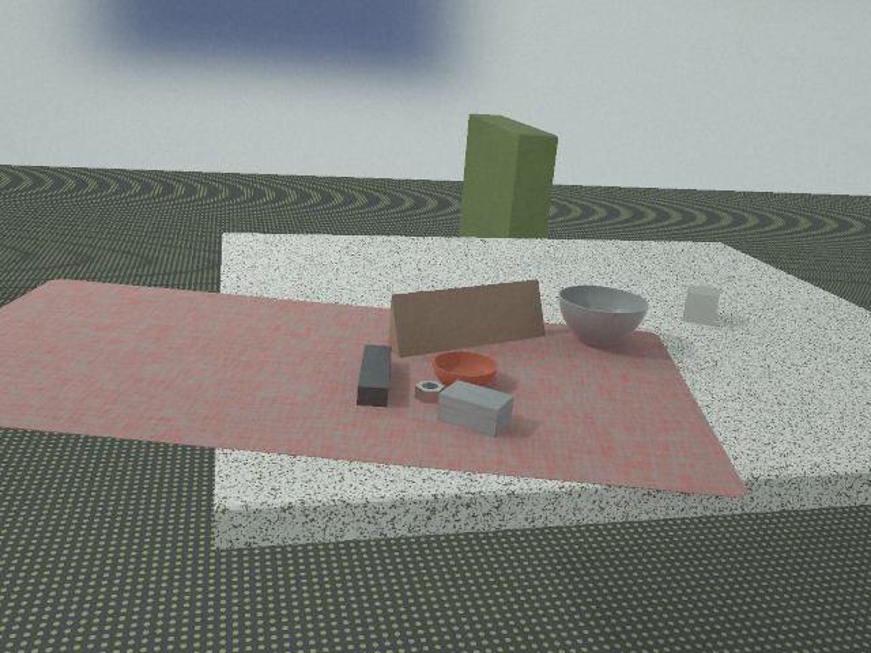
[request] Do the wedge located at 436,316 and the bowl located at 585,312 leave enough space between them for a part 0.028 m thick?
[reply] no
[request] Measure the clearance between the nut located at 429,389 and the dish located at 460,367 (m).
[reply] 0.009 m
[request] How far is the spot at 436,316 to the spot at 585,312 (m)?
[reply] 0.131 m
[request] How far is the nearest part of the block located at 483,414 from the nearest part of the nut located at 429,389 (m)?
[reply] 0.012 m
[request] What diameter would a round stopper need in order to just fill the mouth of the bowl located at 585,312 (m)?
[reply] 0.079 m
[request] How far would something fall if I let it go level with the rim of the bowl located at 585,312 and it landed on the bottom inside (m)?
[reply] 0.040 m
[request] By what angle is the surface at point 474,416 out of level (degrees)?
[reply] 90 deg
